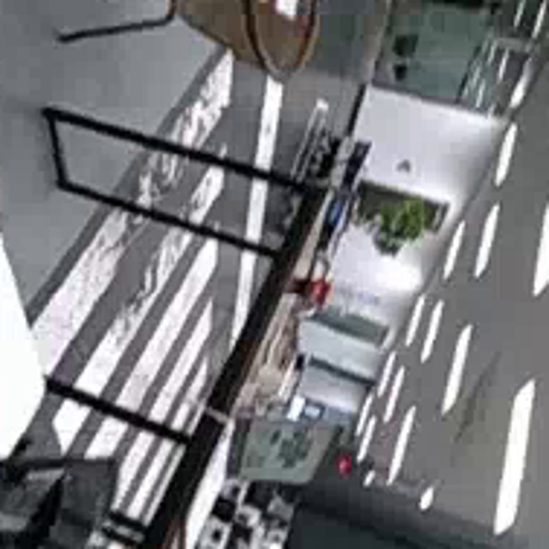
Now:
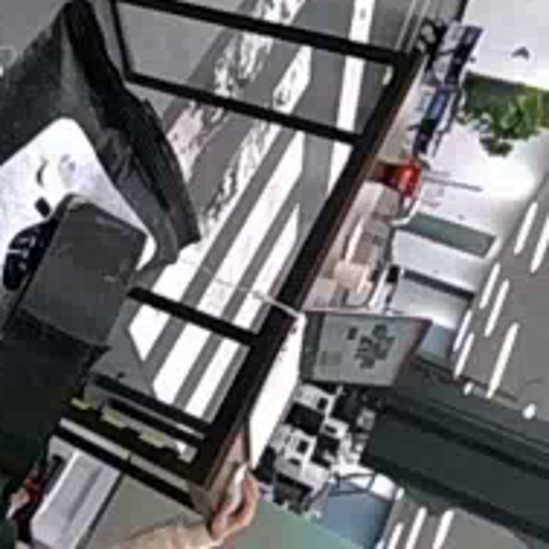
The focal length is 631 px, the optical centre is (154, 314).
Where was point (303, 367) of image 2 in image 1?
[230, 468]
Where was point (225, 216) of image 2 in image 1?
[145, 310]
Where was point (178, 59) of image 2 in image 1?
[106, 169]
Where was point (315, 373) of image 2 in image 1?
[241, 473]
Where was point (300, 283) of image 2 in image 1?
[228, 391]
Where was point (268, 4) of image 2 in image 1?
[187, 122]
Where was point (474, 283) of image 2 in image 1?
[373, 371]
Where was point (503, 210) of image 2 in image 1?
[396, 304]
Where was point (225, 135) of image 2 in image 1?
[146, 236]
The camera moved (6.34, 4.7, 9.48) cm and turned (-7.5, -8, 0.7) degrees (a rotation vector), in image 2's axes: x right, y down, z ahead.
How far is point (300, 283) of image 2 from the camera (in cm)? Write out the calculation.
Same point in image 1: (228, 391)
Lens distortion: small
Without the rotation = (228, 391) rotated by (7.5, 8, -0.7) degrees = (319, 307)
Parallax in y = 307 - 283 = 24 px
Pixels from centre = 307 - 314 = -7 px
Depth = (focal length * move down - pixels from centre * move ahead) / parallax = (631 * 4.7 - (-7) * 9.48) / 24 = (2965.7 - (-66.36)) / 24 = 3032.06 / 24 = 126.3 cm
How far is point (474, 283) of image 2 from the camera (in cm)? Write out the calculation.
Same point in image 1: (373, 371)
Lens distortion: small
Without the rotation = (373, 371) rotated by (7.5, 8, -0.7) degrees = (477, 286)
Parallax in x = 477 - 474 = 3 px, too small to triangulate
Estimated depth ~ 1013.1 cm
